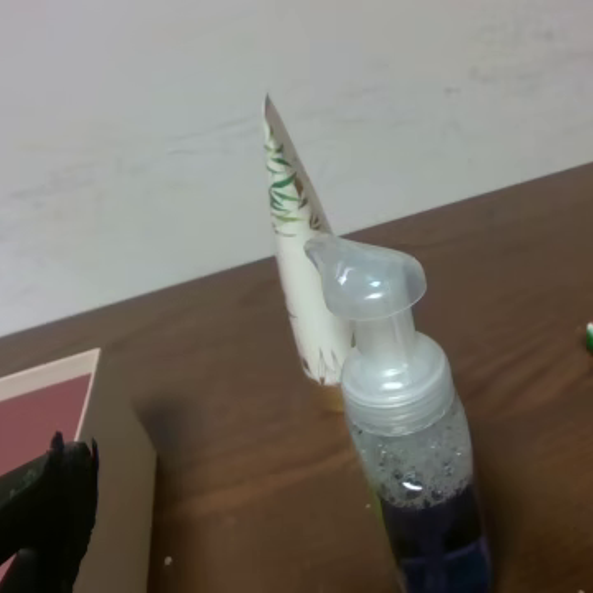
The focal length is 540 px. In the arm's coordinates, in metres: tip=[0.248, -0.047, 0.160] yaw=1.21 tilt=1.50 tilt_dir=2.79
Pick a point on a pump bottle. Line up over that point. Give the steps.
Pump bottle: pixel (404, 430)
Where the gripper would land: below the image
Offset right in the image ≈ 0.002 m
Offset up in the image ≈ 0.070 m
Image right, in the arm's axes = (cos(yaw), sin(yaw)) = (cos(1.21), sin(1.21)) = (0.353, 0.936)
Image up, in the arm's axes = (-sin(yaw), cos(yaw)) = (-0.936, 0.353)
Move = offset right × image right + offset up × image up = 0.002 × (0.353, 0.936) + 0.070 × (-0.936, 0.353) = (-0.065, 0.027) m
Target = tip + move = (0.248, -0.047) + (-0.065, 0.027) = (0.183, -0.020) m
Distance to move = √((-0.065)² + 0.027²) = 0.070 m
Lined up before the move (within 0.02 m)? 0.070 ≥ 0.02, so no
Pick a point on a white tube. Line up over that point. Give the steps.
White tube: pixel (298, 247)
Where the gripper would land: below the image
Offset right in the image ≈ -0.046 m
Offset up in the image ≈ 0.220 m
Image right, in the arm's axes = (cos(yaw), sin(yaw)) = (cos(1.21), sin(1.21)) = (0.353, 0.936)
Image up, in the arm's axes = (-sin(yaw), cos(yaw)) = (-0.936, 0.353)
Move = offset right × image right + offset up × image up = -0.046 × (0.353, 0.936) + 0.220 × (-0.936, 0.353) = (-0.222, 0.035) m
Target = tip + move = (0.248, -0.047) + (-0.222, 0.035) = (0.026, -0.012) m
Distance to move = √((-0.222)² + 0.035²) = 0.225 m
Lined up before the move (within 0.02 m)? 0.225 ≥ 0.02, so no
